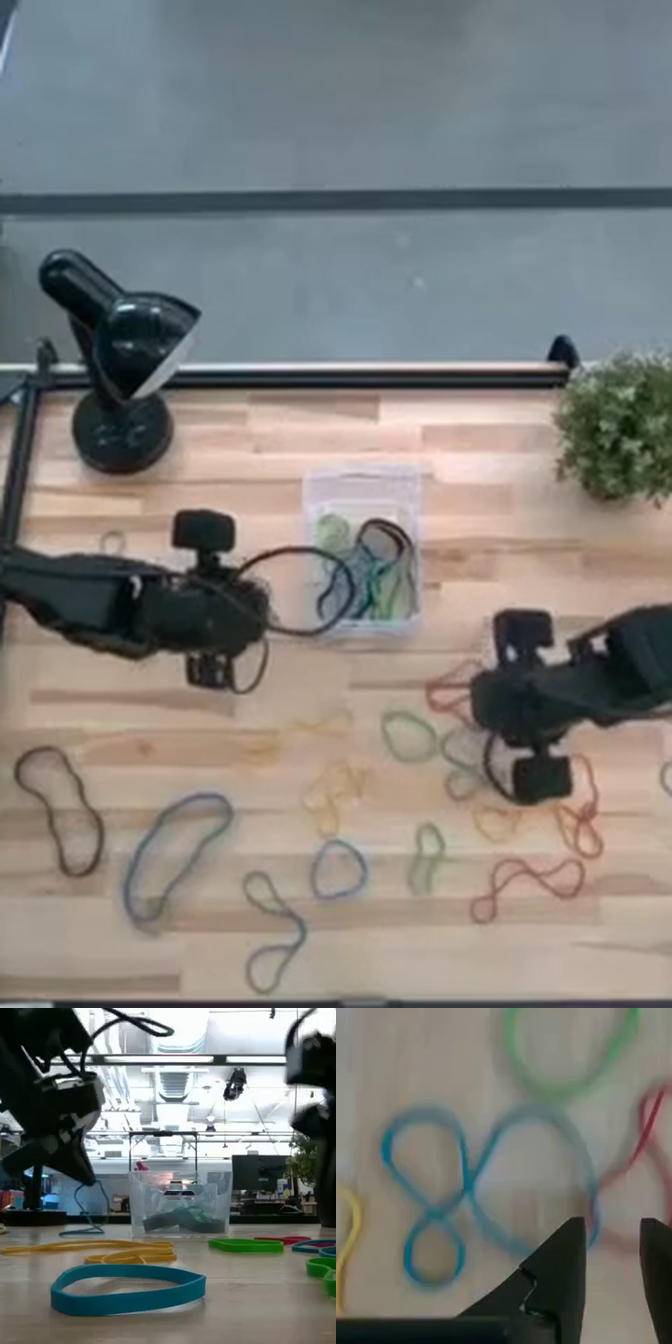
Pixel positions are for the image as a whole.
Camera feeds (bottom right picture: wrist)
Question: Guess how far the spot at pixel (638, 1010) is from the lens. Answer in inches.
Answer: around 6.1 inches

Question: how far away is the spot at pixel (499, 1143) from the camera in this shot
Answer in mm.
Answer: around 157 millimetres

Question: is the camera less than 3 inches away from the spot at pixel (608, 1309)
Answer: no

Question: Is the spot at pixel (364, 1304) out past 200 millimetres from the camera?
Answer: no

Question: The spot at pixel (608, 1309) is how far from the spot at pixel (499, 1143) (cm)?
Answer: around 7.7 centimetres

